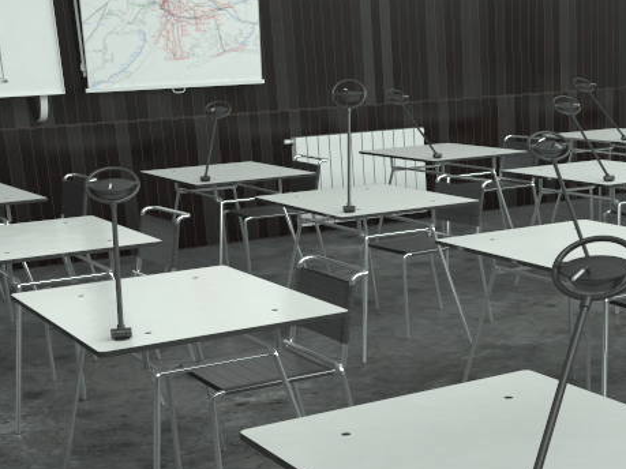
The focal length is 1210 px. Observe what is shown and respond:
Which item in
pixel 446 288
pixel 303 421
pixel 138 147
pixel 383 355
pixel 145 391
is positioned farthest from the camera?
pixel 138 147

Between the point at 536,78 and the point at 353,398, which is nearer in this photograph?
the point at 353,398

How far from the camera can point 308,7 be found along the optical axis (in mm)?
8610

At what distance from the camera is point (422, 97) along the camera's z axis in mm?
9095

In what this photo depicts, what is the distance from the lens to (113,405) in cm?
485

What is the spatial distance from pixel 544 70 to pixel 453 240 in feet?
18.1

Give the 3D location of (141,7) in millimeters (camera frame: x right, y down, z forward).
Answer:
(-1065, -1418, 7977)

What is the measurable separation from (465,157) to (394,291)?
41.1 inches

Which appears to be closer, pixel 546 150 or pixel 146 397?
pixel 546 150

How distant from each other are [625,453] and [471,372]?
2.91 metres

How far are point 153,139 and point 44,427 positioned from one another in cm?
384

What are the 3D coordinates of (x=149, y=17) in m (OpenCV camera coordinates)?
(-1.02, -1.37, 8.01)

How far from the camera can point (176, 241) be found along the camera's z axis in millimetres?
5044

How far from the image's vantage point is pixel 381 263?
7513 mm

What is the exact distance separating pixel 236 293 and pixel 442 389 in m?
1.22

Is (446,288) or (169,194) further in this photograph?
(169,194)

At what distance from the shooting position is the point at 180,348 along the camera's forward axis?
5.69m

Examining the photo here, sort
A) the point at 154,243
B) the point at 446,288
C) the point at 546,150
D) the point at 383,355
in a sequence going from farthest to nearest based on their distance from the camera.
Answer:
the point at 446,288 > the point at 383,355 > the point at 154,243 > the point at 546,150

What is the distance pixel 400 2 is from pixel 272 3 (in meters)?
1.01

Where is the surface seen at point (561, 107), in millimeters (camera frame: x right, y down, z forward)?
(1257, -649, 6115)

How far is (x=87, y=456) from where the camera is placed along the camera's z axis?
168 inches

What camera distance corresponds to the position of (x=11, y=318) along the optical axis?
6441mm

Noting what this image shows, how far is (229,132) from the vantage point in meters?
8.45
